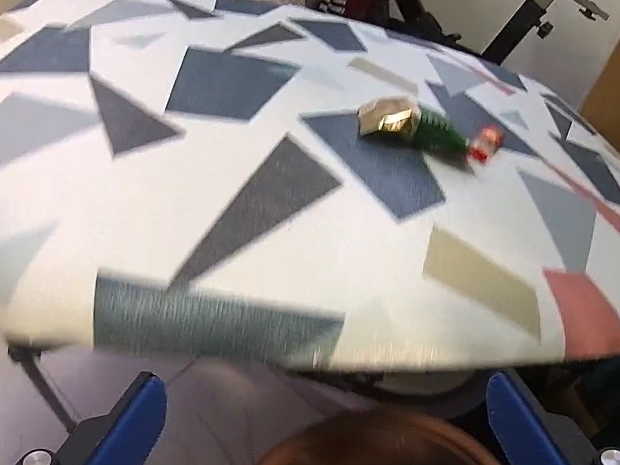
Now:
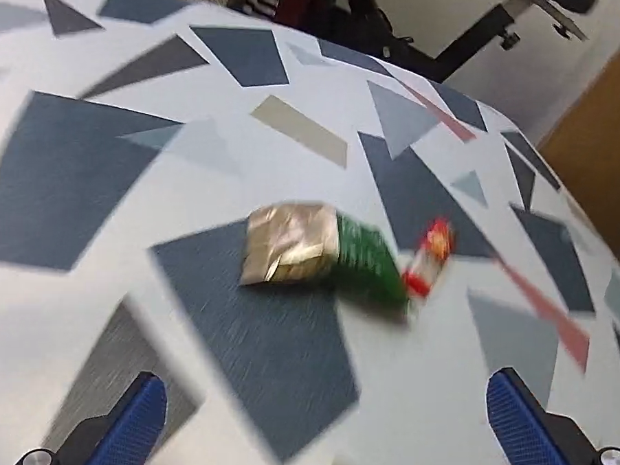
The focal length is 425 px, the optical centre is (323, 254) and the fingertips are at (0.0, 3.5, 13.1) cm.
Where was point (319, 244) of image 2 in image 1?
[408, 112]
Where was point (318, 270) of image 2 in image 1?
[409, 127]
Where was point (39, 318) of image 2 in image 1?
[231, 138]
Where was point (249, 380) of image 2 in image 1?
[372, 178]
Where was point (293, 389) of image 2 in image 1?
[401, 187]
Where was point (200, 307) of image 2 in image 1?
[335, 143]
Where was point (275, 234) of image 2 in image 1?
[379, 108]
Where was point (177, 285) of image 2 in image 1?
[319, 133]
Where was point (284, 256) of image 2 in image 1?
[387, 118]
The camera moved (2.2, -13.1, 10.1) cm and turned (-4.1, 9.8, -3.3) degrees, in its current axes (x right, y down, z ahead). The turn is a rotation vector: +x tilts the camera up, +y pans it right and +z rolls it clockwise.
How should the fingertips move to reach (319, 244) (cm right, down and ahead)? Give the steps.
In image 1: (408, 112)
Lens distortion: too large to triangulate
Depth ≈ 22.1 cm
Right of the camera = (x - centre x) × depth / focal length = (319 - 323) × 22.1 / 425 = -0.2 cm
Down from the camera = (y - centre y) × depth / focal length = (244 - 254) × 22.1 / 425 = -0.5 cm
Offset = (right, down, depth) - fingertips = (-0.2, -0.5, 22.1) - (0.0, 3.5, 13.1) = (-0.2, -4.0, 9.0) cm
Between the fingers? no
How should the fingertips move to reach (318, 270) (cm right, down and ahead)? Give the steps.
In image 1: (409, 127)
Lens distortion: small
With the camera's turn undone = (409, 127) rotated by (4.1, -9.8, 3.3) degrees = (344, 99)
Parallax in y = 99 - 270 = -171 px
Pixels from centre = 99 - 254 = -155 px
Depth = (focal length × move down - pixels from centre × move ahead) / parallax = (425 × (-13.1) - (-155) × 10.1) / (-171) = (-5567.5 - (-1565.5)) / (-171) = -4002 / (-171) = 23.4 cm
Right of the camera = (x - centre x) × depth / focal length = (318 - 323) × 23.4 / 425 = -0.3 cm
Down from the camera = (y - centre y) × depth / focal length = (270 - 254) × 23.4 / 425 = 0.9 cm
Offset = (right, down, depth) - fingertips = (-0.3, 0.9, 23.4) - (0.0, 3.5, 13.1) = (-0.3, -2.6, 10.3) cm
Between the fingers? no
